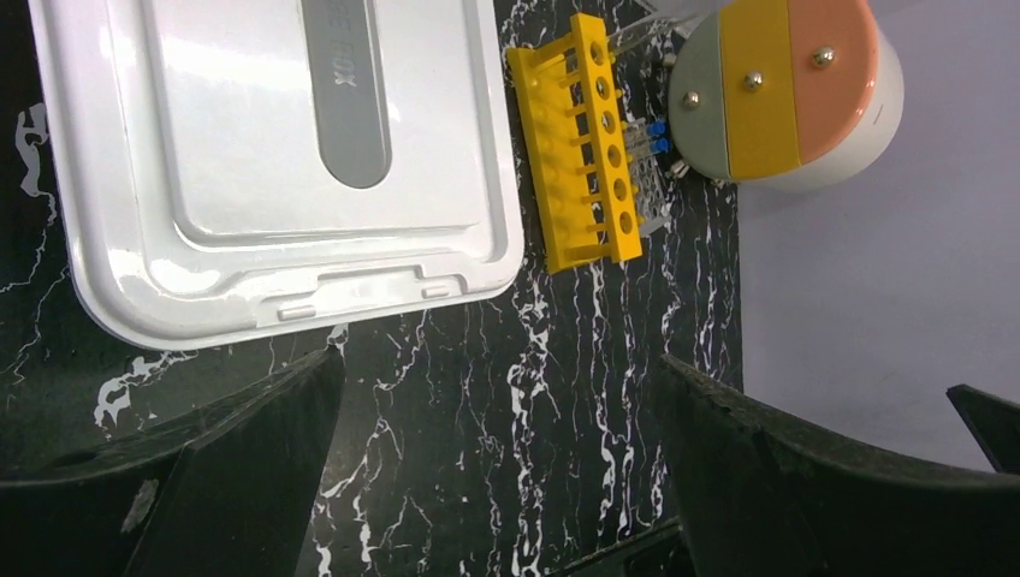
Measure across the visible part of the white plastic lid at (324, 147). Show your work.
Physical span ≈ 20.7 cm
Endpoints: (59, 180), (506, 125)
Apparent span = √((506 − 59)² + (180 − 125)²) = 450 px
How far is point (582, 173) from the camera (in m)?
0.570
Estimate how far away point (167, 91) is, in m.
0.188
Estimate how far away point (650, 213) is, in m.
0.671
